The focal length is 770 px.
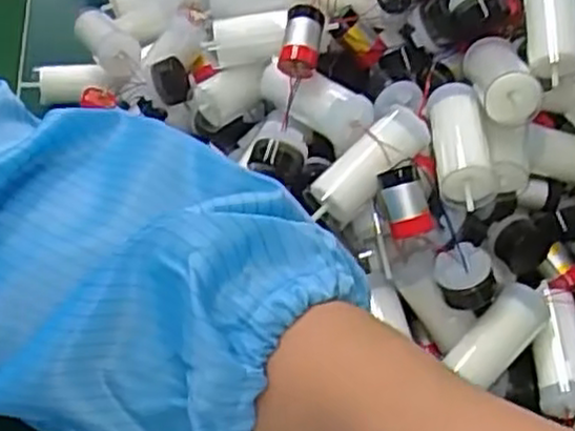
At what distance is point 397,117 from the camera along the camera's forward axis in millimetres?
301

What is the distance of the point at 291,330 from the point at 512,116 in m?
0.117

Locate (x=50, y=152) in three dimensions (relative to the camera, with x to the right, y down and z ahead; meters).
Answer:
(-0.088, -0.023, 0.286)

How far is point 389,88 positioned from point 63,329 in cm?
15.9

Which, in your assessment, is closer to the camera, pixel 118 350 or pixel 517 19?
pixel 118 350

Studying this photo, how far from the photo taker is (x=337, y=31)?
0.335 metres

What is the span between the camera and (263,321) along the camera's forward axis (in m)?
0.233

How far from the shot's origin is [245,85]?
336mm

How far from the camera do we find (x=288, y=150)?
0.985 ft

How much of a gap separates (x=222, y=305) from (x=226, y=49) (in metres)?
0.140

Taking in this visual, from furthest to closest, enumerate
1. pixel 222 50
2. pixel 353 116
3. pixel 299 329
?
pixel 222 50 → pixel 353 116 → pixel 299 329

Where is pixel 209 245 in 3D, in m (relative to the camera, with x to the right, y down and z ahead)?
(-0.024, 0.009, 0.234)

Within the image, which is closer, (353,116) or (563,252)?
(353,116)

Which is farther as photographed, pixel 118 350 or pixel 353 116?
pixel 353 116

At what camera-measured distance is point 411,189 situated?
28.0 centimetres

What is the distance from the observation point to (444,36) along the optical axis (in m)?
0.325

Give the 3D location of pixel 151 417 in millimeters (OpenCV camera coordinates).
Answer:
(-45, 67, 257)

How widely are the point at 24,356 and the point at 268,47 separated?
0.162 m

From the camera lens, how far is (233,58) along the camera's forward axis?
33.5 cm

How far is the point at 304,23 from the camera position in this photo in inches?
11.89

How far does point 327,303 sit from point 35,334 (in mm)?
98

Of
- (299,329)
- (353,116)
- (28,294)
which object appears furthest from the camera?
(353,116)

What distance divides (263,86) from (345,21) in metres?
0.046
